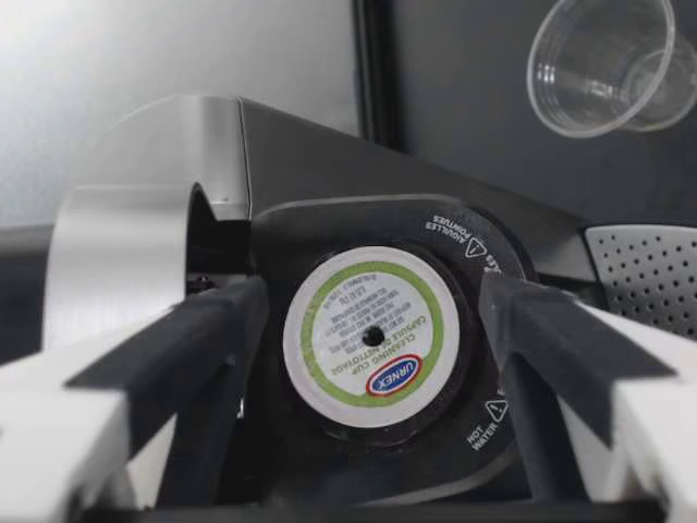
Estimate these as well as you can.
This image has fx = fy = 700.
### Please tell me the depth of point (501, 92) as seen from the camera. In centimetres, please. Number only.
52.4

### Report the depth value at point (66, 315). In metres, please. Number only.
0.170

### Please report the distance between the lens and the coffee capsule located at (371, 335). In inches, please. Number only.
7.7

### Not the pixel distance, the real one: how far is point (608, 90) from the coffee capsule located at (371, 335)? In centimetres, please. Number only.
32.0

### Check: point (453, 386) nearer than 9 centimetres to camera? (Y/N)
N.

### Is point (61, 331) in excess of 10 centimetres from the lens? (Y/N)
Y.

